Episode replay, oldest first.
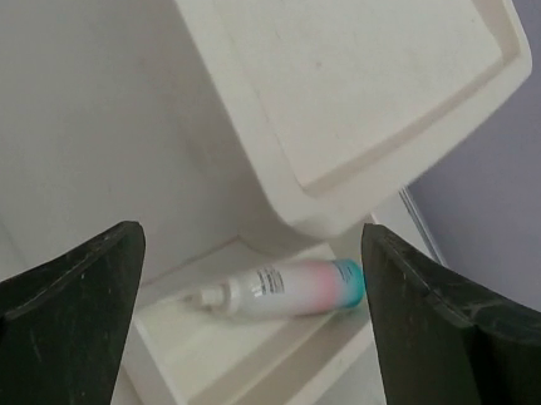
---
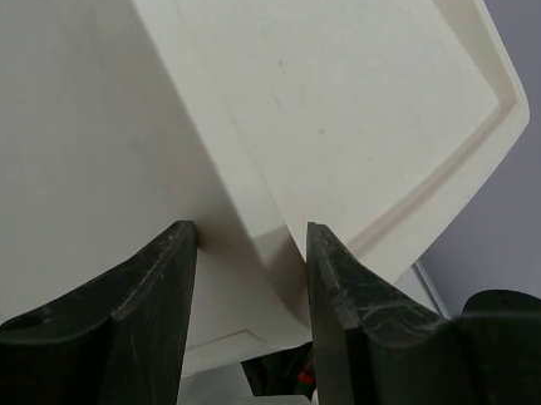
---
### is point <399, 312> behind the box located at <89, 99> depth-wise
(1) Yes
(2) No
2

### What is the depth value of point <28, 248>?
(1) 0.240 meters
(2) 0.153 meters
1

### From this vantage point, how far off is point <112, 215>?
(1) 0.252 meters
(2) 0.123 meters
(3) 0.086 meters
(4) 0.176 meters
4

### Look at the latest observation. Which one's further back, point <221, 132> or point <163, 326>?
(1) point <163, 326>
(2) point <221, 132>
2

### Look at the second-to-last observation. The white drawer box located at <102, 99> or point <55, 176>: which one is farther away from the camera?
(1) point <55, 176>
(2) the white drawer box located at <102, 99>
1

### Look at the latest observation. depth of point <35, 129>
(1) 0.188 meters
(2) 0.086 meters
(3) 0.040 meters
1

